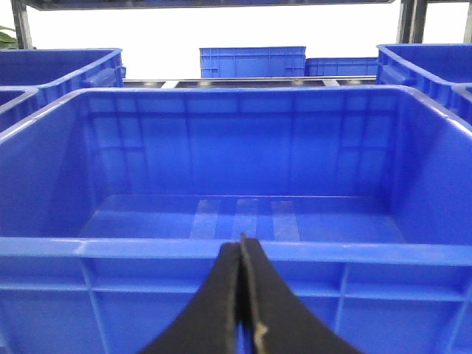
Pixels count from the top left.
Determine, in the wrist camera frame, whether the TCP must shift up or down to point straight at the empty blue box at (237, 249). Use a full sentence. In the wrist camera image, pointing straight at the empty blue box at (237, 249) requires the gripper to move up.
How far away from the viewer does the empty blue box at (237, 249) sit in cm? Round it. Use a full sentence. By my estimate, the empty blue box at (237, 249) is 10cm from the camera.
